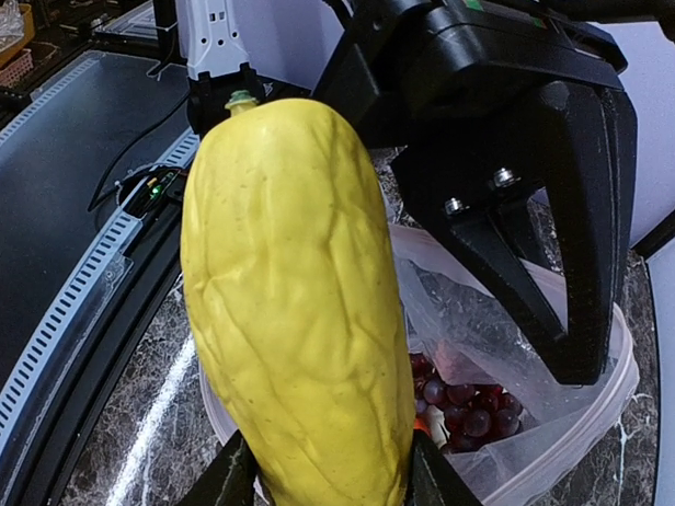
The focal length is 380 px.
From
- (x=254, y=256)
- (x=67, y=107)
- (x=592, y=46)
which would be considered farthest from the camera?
(x=67, y=107)

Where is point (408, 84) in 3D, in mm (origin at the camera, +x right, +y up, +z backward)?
(14, 32, -66)

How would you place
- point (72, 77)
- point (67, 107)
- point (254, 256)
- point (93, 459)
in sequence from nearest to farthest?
point (254, 256)
point (93, 459)
point (67, 107)
point (72, 77)

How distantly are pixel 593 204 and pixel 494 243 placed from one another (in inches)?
1.50

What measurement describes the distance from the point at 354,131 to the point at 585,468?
49.8cm

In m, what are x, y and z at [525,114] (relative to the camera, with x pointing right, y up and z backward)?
(0.039, 0.029, -0.068)

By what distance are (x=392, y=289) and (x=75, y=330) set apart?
1.330 ft

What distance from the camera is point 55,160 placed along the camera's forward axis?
452 millimetres

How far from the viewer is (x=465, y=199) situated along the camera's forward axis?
96 millimetres

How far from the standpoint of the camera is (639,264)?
0.541 metres

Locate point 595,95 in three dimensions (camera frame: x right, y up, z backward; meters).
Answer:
(0.058, 0.035, -0.065)

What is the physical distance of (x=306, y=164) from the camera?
0.208ft

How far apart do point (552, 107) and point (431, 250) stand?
0.262 feet

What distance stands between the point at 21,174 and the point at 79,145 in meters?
0.108

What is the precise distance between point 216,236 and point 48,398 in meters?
0.395

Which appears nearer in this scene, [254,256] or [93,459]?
[254,256]

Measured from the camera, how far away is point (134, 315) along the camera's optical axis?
362 mm

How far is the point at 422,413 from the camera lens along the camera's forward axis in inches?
10.68

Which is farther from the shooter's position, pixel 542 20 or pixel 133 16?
pixel 133 16

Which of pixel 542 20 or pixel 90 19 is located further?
pixel 90 19

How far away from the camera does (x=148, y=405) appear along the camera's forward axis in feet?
1.042

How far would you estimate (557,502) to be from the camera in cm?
31.7

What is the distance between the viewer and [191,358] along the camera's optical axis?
352 mm
